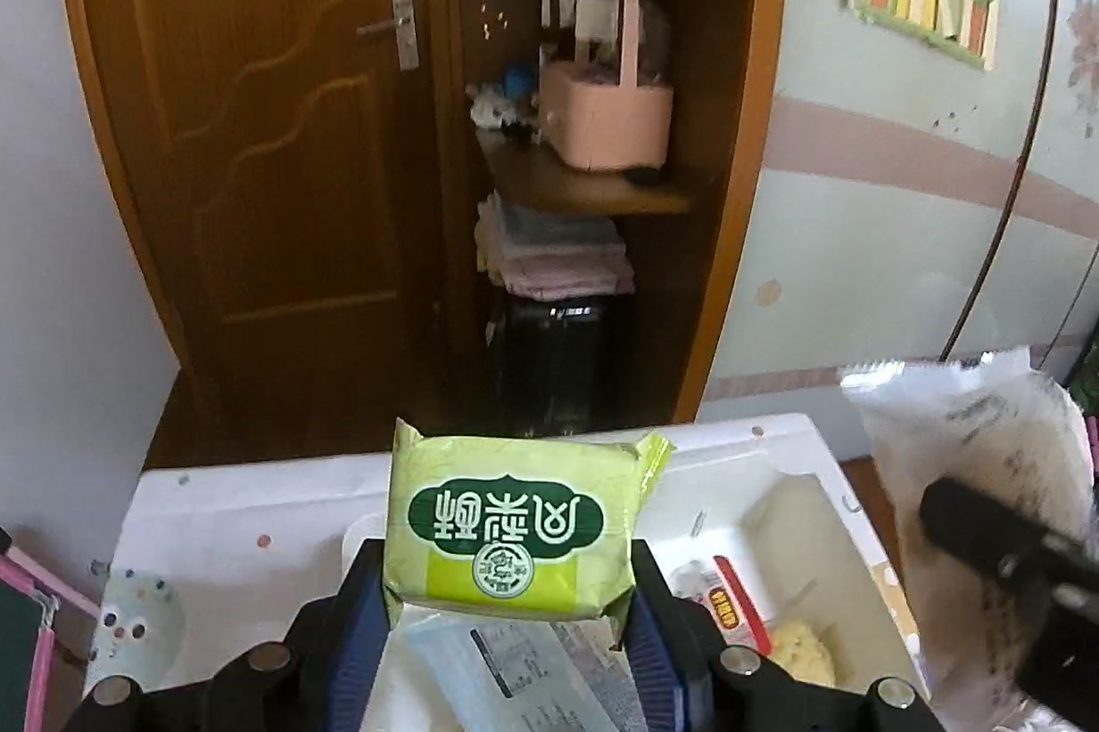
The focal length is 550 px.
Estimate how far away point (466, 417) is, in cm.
142.9
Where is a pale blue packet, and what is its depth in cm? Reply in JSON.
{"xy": [545, 713], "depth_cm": 26.1}
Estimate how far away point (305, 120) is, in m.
1.093
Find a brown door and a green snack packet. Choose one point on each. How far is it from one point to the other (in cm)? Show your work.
Brown door: pixel (260, 80), depth ≈ 99.7 cm
Green snack packet: pixel (514, 526), depth ≈ 10.5 cm
Difference in the image plane ≈ 95.5 cm
Depth difference = 99.7 − 10.5 = 89.2 cm
Distance = √(difference in the image plane² + depth difference²) = √(95.5² + 89.2²) = 130.7 cm
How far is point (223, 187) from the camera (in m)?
1.166
